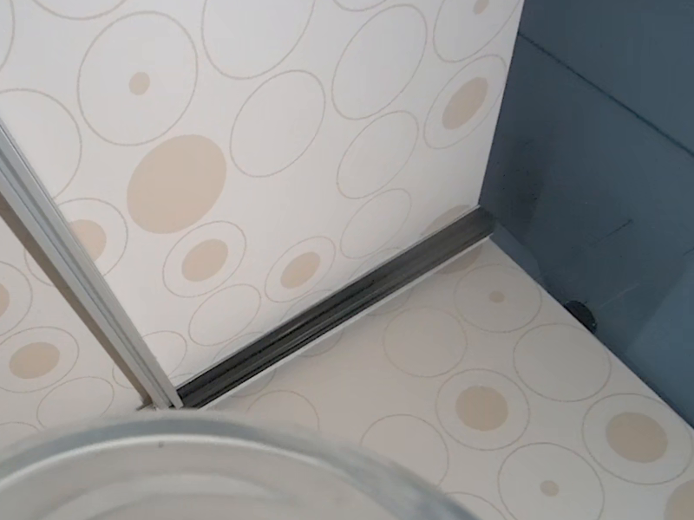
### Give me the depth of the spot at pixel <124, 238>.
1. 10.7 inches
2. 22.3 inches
2.

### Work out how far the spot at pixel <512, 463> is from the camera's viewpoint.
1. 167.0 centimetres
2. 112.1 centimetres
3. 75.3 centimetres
3.

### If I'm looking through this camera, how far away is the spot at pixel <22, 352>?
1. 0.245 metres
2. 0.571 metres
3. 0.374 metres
2.

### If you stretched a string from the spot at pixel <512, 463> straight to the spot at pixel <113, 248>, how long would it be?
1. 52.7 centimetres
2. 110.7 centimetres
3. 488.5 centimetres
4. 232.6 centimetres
1.

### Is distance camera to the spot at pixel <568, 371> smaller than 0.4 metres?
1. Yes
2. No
2.

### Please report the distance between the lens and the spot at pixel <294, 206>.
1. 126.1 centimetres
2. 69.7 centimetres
2.

